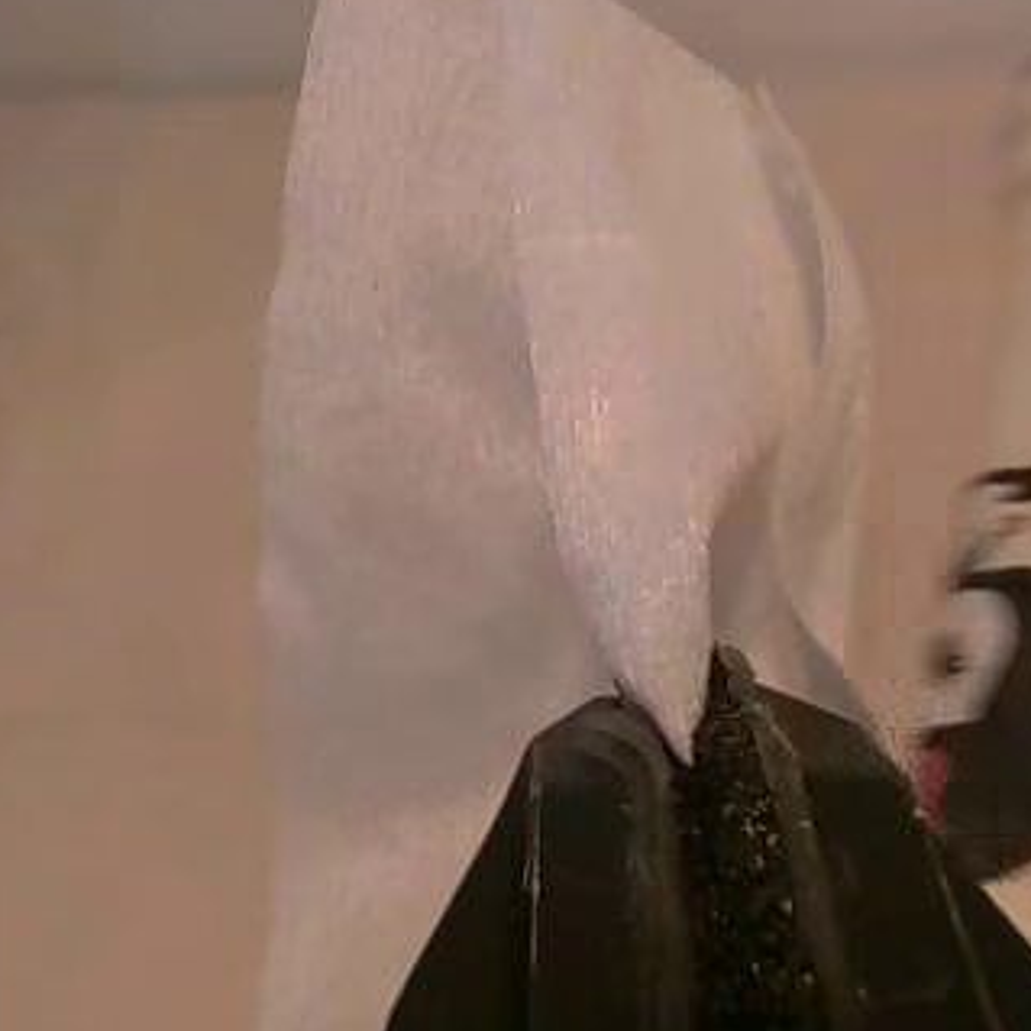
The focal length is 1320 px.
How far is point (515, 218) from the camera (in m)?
0.106
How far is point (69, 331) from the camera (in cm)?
78.9
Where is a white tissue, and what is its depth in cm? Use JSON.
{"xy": [573, 344], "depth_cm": 10.0}
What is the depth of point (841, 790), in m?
0.075
